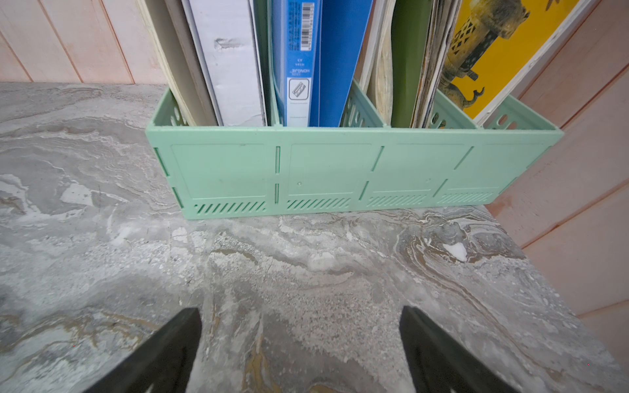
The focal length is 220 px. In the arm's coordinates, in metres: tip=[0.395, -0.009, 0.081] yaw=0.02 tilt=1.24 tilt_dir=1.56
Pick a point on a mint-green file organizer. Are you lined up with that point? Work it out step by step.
Mint-green file organizer: pixel (339, 170)
Spot straight below the gripper: (294, 355)
Gap right in the image ~ 0.030 m
Gap up in the image ~ 0.109 m
Image right, in the arm's axes = (cos(yaw), sin(yaw)) = (cos(0.02), sin(0.02)) = (1.000, 0.020)
Image up, in the arm's axes = (-sin(yaw), cos(yaw)) = (-0.020, 1.000)
Move = gap right * image right + gap up * image up = 0.030 * (1.000, 0.020) + 0.109 * (-0.020, 1.000) = (0.028, 0.110) m
Goal = tip + move = (0.395, -0.009) + (0.028, 0.110) = (0.423, 0.101) m
Length of the move = sqrt(0.028**2 + 0.110**2) = 0.114 m
Lined up (within 0.02 m)? 0.114 >= 0.02, so no
